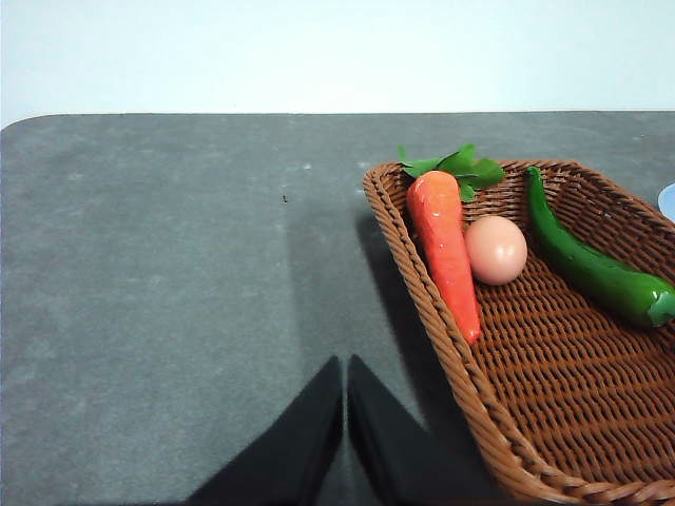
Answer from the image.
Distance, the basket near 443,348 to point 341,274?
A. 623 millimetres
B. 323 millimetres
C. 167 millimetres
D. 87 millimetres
C.

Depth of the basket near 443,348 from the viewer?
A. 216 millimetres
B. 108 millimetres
A.

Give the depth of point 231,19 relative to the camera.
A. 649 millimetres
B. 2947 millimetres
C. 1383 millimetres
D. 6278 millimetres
A.

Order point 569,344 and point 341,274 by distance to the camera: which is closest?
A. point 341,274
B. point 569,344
B.

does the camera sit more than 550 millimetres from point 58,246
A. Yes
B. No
B.

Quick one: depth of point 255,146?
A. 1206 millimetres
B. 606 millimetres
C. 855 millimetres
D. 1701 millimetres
B.

